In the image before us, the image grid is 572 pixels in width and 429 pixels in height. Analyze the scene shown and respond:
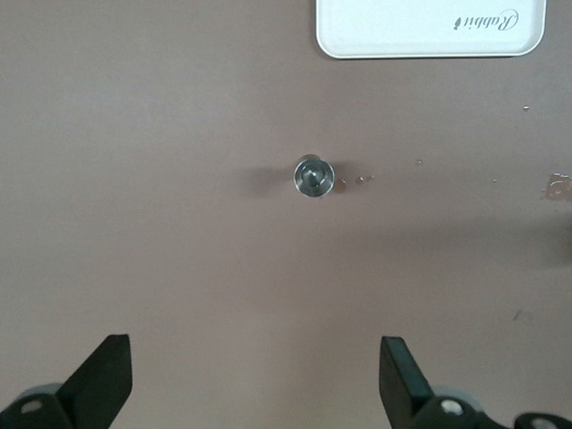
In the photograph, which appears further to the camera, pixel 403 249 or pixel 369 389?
pixel 369 389

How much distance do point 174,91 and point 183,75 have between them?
0.084ft

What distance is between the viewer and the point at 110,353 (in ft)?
0.468

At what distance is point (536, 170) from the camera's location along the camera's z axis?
61.1cm

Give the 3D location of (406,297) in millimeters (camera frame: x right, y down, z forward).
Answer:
(184, 126, 650)

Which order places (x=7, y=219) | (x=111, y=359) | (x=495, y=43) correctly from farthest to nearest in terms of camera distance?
1. (x=7, y=219)
2. (x=495, y=43)
3. (x=111, y=359)

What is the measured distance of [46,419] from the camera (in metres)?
0.101

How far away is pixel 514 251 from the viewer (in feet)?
2.083

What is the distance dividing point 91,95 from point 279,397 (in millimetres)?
542

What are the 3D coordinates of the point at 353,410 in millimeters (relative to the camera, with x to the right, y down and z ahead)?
(108, 315, 687)

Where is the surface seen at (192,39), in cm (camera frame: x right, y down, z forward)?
(-13.0, -24.3, 57.8)

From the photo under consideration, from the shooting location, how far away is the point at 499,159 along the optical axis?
0.609 metres

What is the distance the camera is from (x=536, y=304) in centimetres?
65.0

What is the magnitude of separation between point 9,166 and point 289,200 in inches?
16.39

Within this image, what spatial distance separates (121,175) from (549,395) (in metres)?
0.747

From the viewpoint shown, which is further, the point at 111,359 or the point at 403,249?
the point at 403,249

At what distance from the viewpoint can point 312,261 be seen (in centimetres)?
63.9

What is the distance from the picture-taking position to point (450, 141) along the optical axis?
604 millimetres

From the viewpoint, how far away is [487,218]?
626 millimetres

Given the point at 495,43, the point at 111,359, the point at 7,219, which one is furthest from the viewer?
the point at 7,219

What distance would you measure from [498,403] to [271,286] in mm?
411

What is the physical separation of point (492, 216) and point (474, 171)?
74 mm

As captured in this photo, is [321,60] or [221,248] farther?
[221,248]
